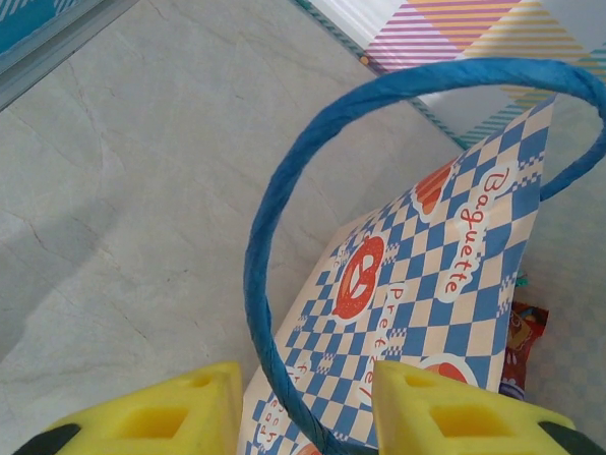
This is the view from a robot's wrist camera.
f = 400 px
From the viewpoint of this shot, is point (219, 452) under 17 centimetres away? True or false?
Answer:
True
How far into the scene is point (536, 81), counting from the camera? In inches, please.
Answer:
It's about 2.9 inches away.
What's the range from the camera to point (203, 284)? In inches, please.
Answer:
Estimated at 13.6 inches.
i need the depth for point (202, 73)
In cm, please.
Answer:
40.1 centimetres, roughly.
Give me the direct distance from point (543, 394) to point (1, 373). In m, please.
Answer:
Around 0.405 metres, point to point.
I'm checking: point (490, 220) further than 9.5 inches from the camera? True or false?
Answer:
False
